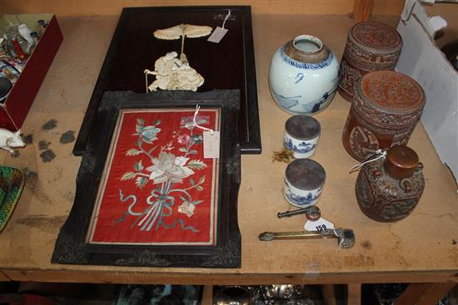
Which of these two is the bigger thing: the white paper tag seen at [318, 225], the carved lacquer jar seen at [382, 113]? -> In real life, the carved lacquer jar.
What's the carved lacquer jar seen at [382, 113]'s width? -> The carved lacquer jar seen at [382, 113]: about 11.9 cm.
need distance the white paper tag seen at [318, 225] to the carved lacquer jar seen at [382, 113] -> 21.9 cm
